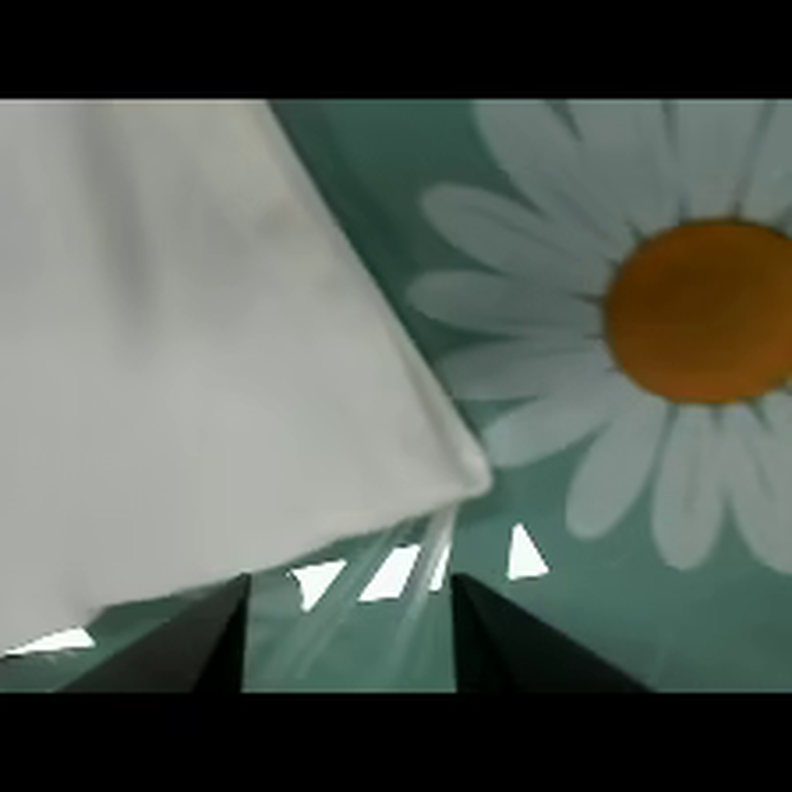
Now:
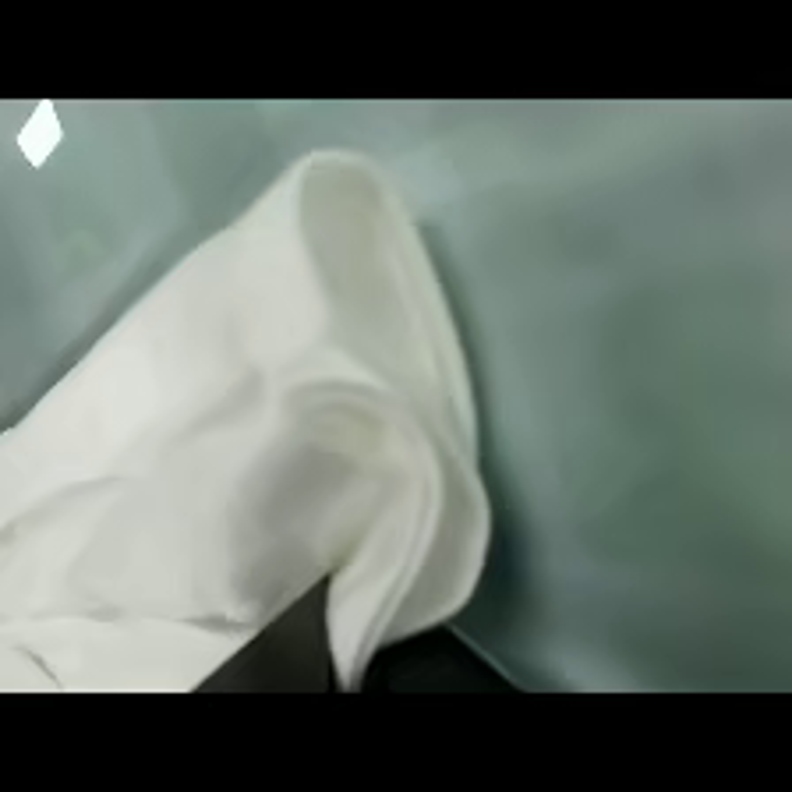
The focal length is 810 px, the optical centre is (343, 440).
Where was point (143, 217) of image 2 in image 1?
out of view
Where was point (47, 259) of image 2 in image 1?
out of view
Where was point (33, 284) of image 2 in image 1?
out of view
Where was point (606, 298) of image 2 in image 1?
out of view
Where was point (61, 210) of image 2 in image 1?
out of view
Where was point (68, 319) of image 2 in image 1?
out of view
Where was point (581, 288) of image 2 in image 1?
out of view
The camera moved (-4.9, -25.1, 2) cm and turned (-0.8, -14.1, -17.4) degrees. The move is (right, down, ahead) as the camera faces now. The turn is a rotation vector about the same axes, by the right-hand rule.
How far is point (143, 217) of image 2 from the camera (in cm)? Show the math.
Match in image 1: out of view, so can't triangulate
Depth by eye ≈ 19.8 cm
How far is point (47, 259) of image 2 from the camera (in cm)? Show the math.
Match in image 1: out of view, so can't triangulate
Depth by eye ≈ 25.5 cm
